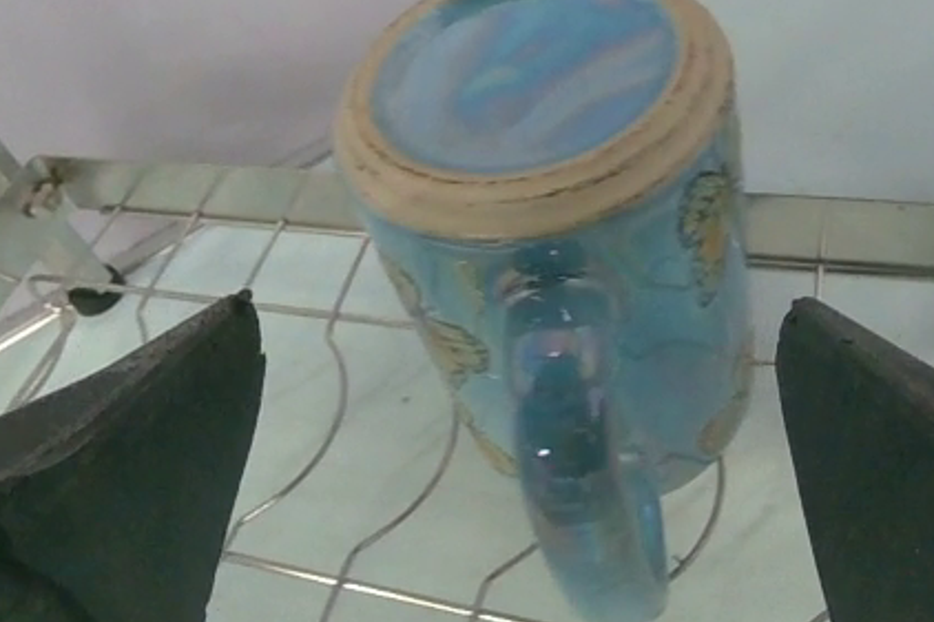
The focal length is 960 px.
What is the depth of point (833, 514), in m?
0.12
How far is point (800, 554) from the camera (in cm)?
23.3
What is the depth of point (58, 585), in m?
0.08
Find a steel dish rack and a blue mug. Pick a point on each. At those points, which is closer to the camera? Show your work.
Steel dish rack: pixel (379, 552), depth ≈ 25.5 cm
Blue mug: pixel (536, 136), depth ≈ 18.3 cm
Comparison: 18.3 < 25.5
Closer: blue mug
